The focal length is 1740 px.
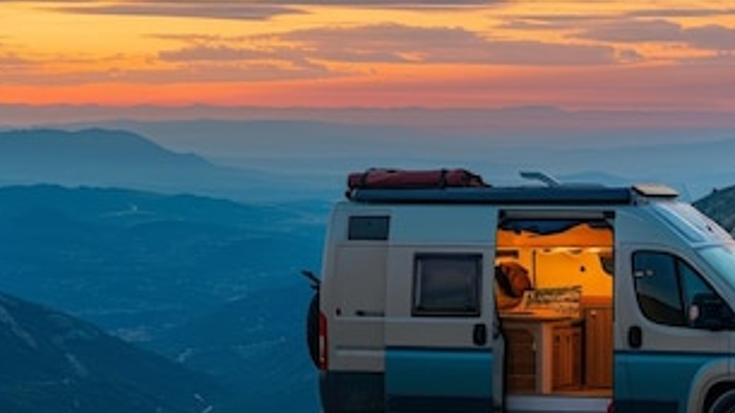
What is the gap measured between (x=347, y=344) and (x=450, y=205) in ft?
7.19

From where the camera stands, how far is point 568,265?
23.7m

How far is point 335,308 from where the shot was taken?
72.1ft

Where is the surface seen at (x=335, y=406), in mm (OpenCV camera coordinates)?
(-413, 2556, 22109)

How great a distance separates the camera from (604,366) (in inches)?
881

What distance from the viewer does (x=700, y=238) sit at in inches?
849

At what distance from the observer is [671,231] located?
69.7ft

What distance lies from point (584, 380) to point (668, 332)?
72.4 inches

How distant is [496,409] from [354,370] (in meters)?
1.85

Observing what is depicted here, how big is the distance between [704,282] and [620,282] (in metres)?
1.00

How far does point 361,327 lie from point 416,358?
83 cm

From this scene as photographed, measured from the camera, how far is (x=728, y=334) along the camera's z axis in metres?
20.8

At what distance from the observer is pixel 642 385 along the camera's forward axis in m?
21.1

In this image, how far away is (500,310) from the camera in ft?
73.7

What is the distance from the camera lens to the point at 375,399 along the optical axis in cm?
2193

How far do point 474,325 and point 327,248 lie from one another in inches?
84.0

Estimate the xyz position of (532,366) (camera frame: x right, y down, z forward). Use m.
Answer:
(2.08, 2.02, 22.03)

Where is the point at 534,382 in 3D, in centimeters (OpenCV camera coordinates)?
(210, 222, 2195)
